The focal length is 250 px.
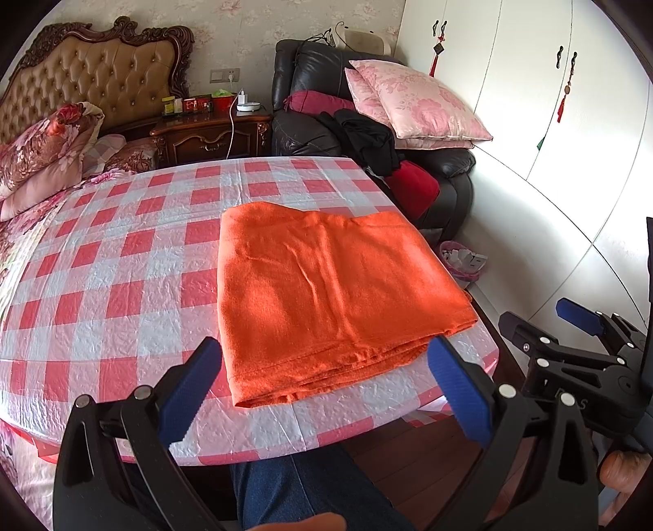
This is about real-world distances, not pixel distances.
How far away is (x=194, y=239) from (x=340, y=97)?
1.194 metres

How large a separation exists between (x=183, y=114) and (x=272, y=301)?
4.591 ft

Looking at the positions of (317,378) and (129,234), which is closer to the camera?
(317,378)

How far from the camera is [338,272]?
0.289 m

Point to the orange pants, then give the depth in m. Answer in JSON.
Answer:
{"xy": [326, 294], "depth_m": 0.265}

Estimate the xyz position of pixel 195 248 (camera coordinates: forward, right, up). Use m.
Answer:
(0.344, -0.198, 0.031)

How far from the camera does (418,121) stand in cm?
85.8

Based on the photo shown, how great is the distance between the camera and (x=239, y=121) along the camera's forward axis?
3.300 feet

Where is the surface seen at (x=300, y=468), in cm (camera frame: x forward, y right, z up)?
(23.6, -3.1, -24.5)

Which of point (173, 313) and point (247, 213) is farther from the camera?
point (247, 213)

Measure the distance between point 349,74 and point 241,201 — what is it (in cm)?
109.0

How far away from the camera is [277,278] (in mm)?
270

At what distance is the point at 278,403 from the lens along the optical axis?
0.217 meters

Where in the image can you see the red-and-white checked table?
(102, 261)

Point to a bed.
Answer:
(41, 147)

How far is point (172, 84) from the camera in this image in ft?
3.195

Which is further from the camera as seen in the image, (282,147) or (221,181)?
(282,147)

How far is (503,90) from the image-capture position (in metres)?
0.734

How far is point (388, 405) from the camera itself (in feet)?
0.770

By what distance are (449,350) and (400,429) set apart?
2.731ft
